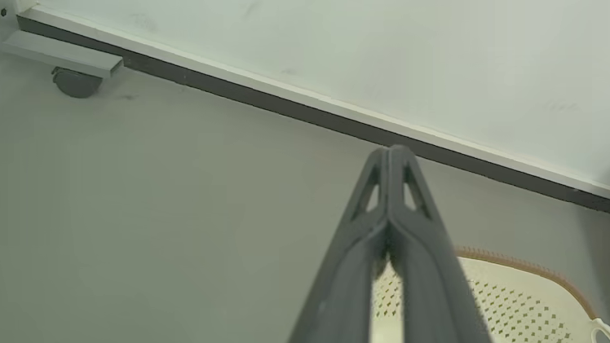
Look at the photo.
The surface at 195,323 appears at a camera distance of 52.9 centimeters.
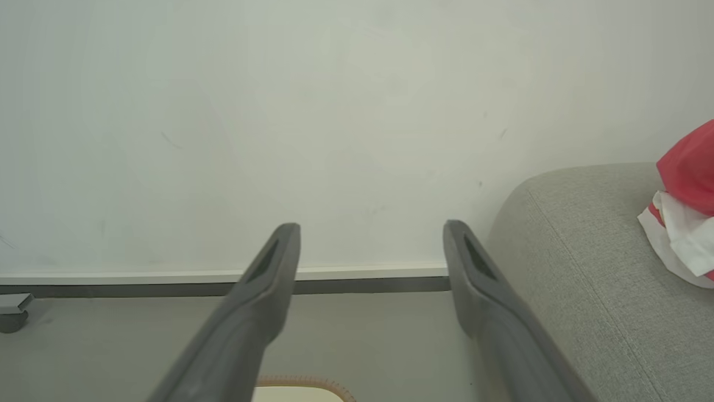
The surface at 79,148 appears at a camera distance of 71.1 centimeters.
